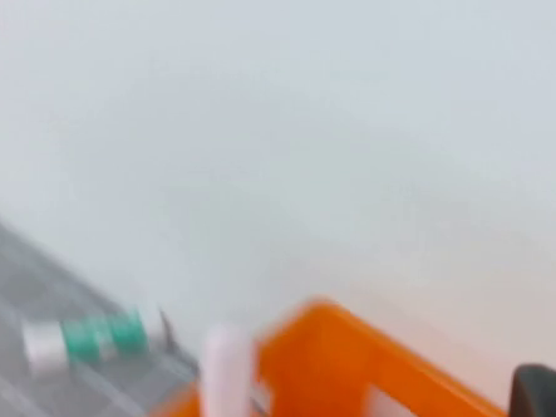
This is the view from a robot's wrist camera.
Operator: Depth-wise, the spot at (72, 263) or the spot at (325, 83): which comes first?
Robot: the spot at (325, 83)
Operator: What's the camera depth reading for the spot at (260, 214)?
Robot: 38.8 cm
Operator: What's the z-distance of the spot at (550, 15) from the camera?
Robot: 26.7 cm
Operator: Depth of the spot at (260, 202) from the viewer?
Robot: 38.4 cm
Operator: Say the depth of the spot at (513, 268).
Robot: 31.7 cm
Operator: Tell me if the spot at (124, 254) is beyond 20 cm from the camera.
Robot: yes
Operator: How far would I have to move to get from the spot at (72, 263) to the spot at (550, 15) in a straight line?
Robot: 35.9 cm
